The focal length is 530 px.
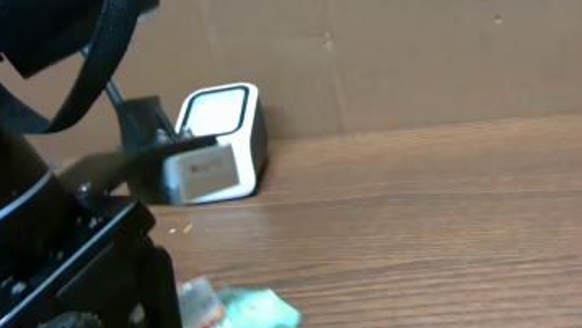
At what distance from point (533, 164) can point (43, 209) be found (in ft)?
1.405

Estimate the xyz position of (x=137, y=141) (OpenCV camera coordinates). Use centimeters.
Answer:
(-7.0, -1.1, 25.7)

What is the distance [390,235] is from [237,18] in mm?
333

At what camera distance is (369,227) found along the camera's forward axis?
1.509 ft

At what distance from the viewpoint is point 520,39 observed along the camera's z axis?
53.7 centimetres

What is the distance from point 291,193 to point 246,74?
189 millimetres

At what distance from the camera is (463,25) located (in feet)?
1.804

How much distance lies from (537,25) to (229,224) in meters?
0.376

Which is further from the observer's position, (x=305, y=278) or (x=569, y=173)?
(x=569, y=173)

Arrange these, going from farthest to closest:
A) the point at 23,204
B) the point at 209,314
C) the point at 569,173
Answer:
1. the point at 569,173
2. the point at 209,314
3. the point at 23,204

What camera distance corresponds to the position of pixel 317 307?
38.5cm

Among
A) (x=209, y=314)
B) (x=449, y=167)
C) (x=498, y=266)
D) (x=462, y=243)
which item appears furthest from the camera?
(x=449, y=167)

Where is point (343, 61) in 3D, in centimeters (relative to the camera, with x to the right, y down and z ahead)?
(6.2, -12.0, 61.4)

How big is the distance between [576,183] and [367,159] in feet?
0.716

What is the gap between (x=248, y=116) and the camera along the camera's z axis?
1.858 ft

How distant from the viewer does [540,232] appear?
39.4 cm

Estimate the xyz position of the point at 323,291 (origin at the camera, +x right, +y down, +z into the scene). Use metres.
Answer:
(0.026, 0.095, 0.399)

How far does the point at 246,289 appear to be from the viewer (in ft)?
1.395

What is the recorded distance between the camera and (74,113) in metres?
0.204

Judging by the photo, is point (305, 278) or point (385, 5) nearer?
point (305, 278)

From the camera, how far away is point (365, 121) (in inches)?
25.31

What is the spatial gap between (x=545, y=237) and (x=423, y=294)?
109 mm

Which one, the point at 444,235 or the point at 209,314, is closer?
the point at 209,314
